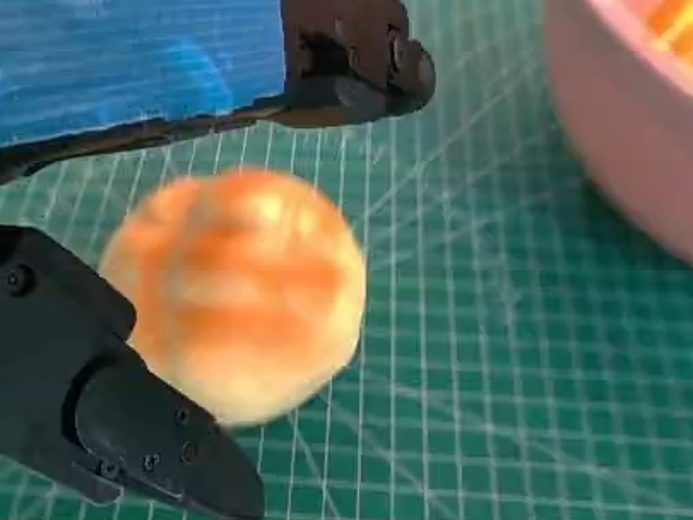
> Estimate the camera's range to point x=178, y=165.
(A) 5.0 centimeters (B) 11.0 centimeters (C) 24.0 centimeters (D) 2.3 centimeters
C
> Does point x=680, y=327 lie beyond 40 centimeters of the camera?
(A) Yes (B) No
B
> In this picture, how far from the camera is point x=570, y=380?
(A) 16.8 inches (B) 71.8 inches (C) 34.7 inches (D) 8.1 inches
D
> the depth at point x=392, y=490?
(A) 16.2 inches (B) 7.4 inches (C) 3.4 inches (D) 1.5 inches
B
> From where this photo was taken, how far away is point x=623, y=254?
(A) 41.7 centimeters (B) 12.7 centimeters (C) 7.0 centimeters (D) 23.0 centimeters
D
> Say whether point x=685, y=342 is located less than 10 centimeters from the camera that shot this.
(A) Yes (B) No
B
